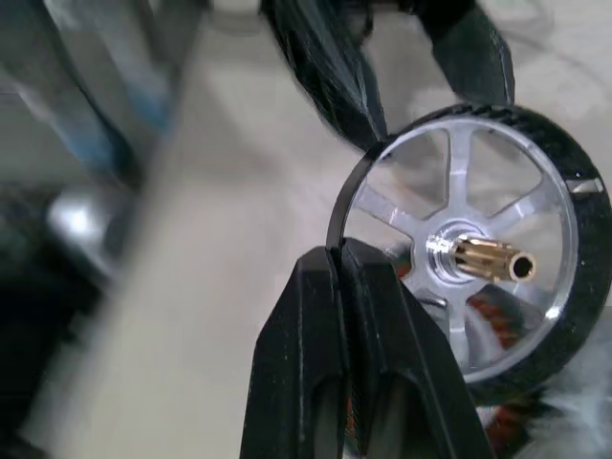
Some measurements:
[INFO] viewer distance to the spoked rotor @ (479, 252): 3.7 inches
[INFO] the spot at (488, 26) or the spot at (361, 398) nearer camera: the spot at (361, 398)
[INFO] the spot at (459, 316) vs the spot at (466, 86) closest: the spot at (459, 316)
